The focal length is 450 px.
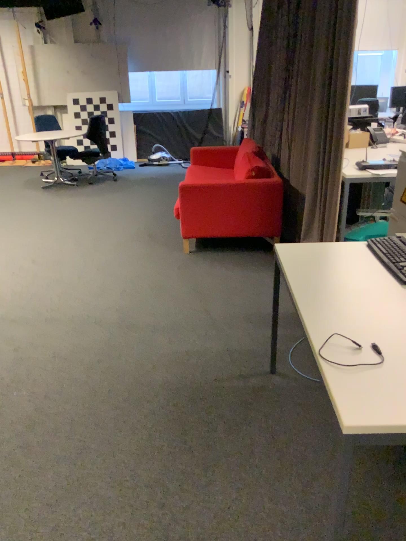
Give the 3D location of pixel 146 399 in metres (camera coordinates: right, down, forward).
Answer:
(-0.28, 0.66, 2.21)

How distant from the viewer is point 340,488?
3.62ft

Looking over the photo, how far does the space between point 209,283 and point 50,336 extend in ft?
3.99

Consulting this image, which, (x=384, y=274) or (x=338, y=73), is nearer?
(x=384, y=274)

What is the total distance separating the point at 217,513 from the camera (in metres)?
1.63

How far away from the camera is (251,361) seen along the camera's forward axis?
2473 millimetres

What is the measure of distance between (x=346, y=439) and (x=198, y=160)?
403cm

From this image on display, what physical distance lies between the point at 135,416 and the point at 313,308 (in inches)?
41.6

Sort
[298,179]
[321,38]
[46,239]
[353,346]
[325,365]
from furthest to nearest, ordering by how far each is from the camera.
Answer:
[46,239] > [298,179] > [321,38] > [353,346] > [325,365]

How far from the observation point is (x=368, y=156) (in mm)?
3838

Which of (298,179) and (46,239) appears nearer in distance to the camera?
(298,179)

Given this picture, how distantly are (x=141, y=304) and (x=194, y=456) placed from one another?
55.9 inches

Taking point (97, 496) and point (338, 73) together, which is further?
point (338, 73)

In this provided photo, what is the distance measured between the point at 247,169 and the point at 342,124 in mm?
1380

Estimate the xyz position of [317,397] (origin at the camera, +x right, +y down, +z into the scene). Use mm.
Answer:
(564, 650, 2193)

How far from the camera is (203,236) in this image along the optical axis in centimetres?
399

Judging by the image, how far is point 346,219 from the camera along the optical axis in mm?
4098

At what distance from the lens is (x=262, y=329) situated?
110 inches

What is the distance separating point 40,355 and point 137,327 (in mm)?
596

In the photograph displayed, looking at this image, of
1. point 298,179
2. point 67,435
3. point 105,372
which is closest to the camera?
point 67,435

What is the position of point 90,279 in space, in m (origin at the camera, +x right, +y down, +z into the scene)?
(-0.88, 0.11, 3.54)

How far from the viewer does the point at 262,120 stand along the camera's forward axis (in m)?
4.14

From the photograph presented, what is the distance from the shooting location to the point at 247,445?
191 centimetres
